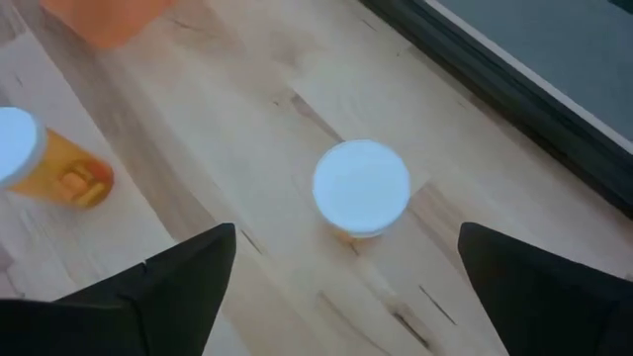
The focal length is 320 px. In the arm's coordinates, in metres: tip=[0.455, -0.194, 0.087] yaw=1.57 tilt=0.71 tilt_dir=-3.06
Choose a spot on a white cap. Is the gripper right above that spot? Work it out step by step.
White cap: pixel (361, 186)
Going straight down, the gripper lands at: (345, 261)
Error right in the image ≈ 0.007 m
Error up in the image ≈ 0.027 m
Image right, in the arm's axes = (cos(yaw), sin(yaw)) = (cos(1.57), sin(1.57)) = (0.001, 1.000)
Image up, in the arm's axes = (-sin(yaw), cos(yaw)) = (-1.000, 0.001)
Move = error right × image right + error up × image up = 0.007 × (0.001, 1.000) + 0.027 × (-1.000, 0.001) = (-0.027, 0.007) m
Target = tip + move = (0.455, -0.194) + (-0.027, 0.007) = (0.428, -0.187) m
Distance to move = √((-0.027)² + 0.007²) = 0.028 m
Lined up (within 0.02 m)? 0.028 ≥ 0.02, so no
